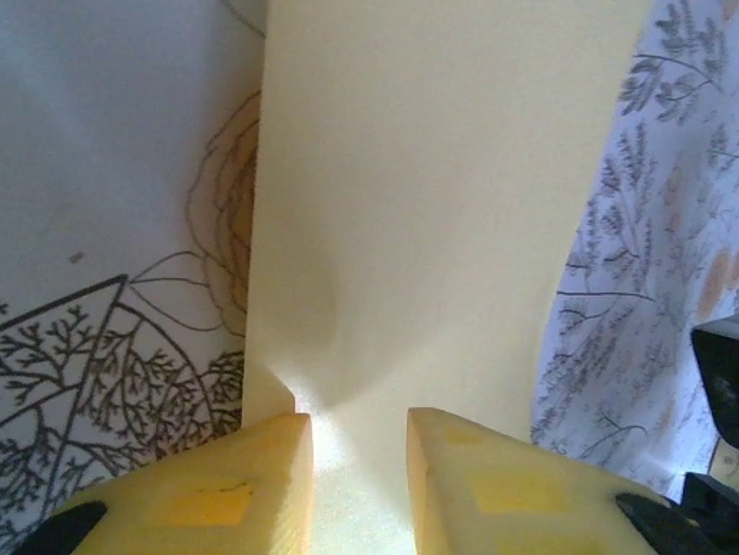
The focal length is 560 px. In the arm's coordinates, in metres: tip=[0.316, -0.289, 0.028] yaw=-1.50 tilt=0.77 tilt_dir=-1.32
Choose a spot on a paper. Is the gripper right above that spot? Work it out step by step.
Paper: pixel (454, 30)
Going straight down, the gripper lands at: (321, 411)
Offset right in the picture ≈ 0.032 m
Offset up in the picture ≈ 0.065 m
Picture right, in the arm's axes = (cos(yaw), sin(yaw)) = (cos(-1.50), sin(-1.50)) = (0.071, -0.997)
Picture up, in the arm's axes = (-sin(yaw), cos(yaw)) = (0.997, 0.071)
Move = offset right × picture right + offset up × picture up = 0.032 × (0.071, -0.997) + 0.065 × (0.997, 0.071) = (0.067, -0.027) m
Goal = tip + move = (0.316, -0.289) + (0.067, -0.027) = (0.383, -0.316) m
Length of the move = √(0.067² + (-0.027)²) = 0.072 m
Lined up (within 0.02 m)? 0.072 ≥ 0.02, so no
